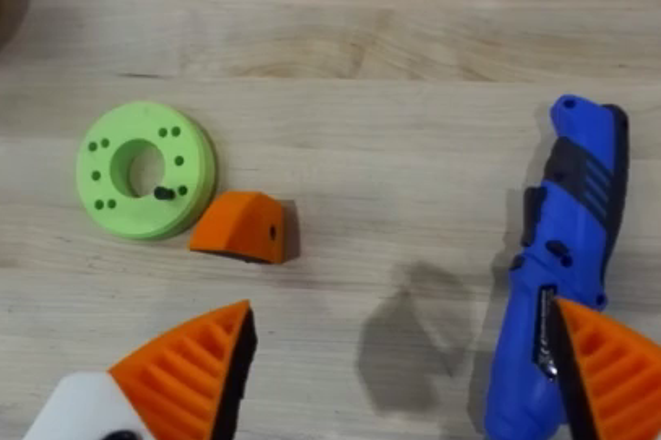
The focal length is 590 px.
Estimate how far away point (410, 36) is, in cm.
37.7
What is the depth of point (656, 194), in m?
0.353
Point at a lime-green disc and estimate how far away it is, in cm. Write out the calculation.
Pixel: (142, 127)
Edge pixels: (77, 171), (215, 171)
Apparent span = 215 - 77 = 138 px
Physical span: about 9.1 cm
Depth = focal length * physical span / apparent span = 590 * 9.1 / 138 = 38.9 cm
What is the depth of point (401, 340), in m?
0.370
